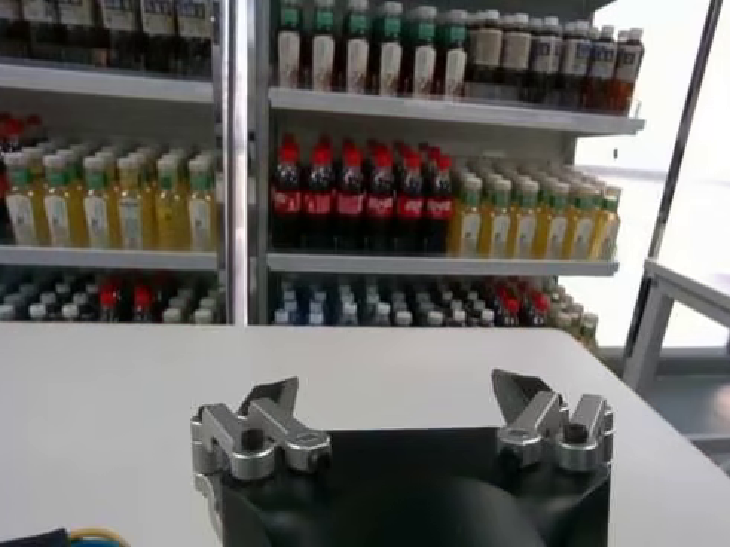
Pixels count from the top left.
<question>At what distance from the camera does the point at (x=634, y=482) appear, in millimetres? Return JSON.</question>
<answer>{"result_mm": 395}</answer>
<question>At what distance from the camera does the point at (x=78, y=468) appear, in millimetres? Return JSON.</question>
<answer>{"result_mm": 374}</answer>
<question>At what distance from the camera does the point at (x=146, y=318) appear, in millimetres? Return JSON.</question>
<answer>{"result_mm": 1151}</answer>
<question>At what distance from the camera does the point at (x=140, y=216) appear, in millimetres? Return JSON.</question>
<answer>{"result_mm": 1092}</answer>
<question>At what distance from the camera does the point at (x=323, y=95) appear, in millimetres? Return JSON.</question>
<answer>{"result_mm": 1054}</answer>
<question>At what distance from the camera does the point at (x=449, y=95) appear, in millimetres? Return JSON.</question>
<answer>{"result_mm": 1116}</answer>
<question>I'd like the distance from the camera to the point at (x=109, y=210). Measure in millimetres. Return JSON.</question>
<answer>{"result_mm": 1083}</answer>
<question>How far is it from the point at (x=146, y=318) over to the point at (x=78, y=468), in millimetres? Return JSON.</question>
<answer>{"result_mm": 829}</answer>
